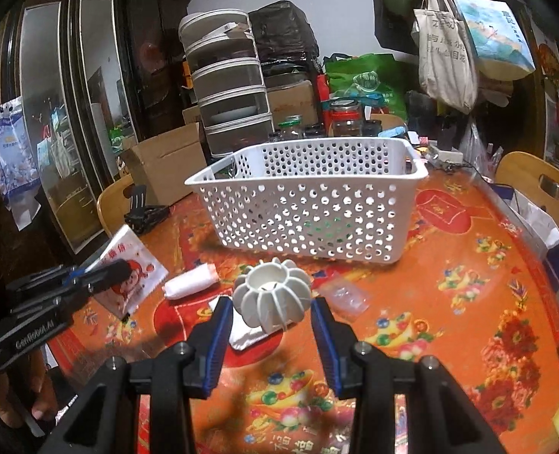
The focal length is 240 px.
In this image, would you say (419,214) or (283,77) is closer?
(419,214)

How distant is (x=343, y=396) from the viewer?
0.204 ft

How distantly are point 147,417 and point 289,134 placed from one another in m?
0.629

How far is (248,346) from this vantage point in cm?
21.0

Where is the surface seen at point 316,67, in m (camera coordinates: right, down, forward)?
(0.192, -0.804, 0.971)

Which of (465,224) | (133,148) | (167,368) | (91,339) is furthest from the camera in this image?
(133,148)

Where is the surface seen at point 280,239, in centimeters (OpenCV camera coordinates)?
(0.1, 1.6, 29.5)

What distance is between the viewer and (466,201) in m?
0.365

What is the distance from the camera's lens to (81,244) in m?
0.727

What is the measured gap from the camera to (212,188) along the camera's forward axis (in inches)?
11.20

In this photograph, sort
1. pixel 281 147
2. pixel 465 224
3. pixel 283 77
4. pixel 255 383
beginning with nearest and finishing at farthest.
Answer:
pixel 255 383, pixel 465 224, pixel 281 147, pixel 283 77

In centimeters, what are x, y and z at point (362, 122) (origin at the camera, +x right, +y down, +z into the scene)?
(24.9, -31.4, 62.0)

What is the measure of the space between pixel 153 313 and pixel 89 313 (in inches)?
5.85

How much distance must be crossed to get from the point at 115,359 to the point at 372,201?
0.764 feet

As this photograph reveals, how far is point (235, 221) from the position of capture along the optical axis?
30.3cm

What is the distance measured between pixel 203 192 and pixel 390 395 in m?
0.296

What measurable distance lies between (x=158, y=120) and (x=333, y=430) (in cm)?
134.4

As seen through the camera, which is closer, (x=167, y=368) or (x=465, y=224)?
(x=167, y=368)

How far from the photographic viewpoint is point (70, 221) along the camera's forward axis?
75.0 centimetres

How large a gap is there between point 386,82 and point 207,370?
4.037 feet

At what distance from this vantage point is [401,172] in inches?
13.40

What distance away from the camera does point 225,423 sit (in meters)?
0.140

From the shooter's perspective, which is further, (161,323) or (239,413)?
(161,323)
